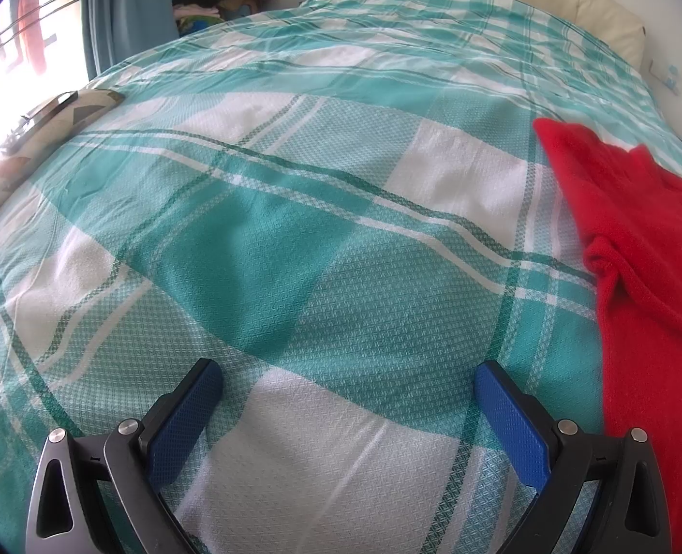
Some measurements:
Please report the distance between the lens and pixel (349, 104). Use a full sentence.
Measured from the camera, pixel (349, 104) is 18.5 centimeters away.
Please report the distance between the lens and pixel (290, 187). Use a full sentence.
Measured from the camera, pixel (290, 187) is 14.1 centimeters away.
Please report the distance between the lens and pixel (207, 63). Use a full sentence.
Measured from the camera, pixel (207, 63) is 32.6 centimeters away.
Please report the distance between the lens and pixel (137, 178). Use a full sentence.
Measured from the camera, pixel (137, 178) is 15.2 centimeters away.
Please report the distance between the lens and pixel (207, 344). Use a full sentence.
Measured from the camera, pixel (207, 344) is 9.8 centimeters away.
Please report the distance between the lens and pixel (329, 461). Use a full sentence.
Measured from the camera, pixel (329, 461) is 7.7 centimeters away.
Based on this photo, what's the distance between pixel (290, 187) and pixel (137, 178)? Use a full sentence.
Pixel (290, 187) and pixel (137, 178) sit about 10.9 centimeters from each other.
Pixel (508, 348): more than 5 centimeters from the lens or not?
yep
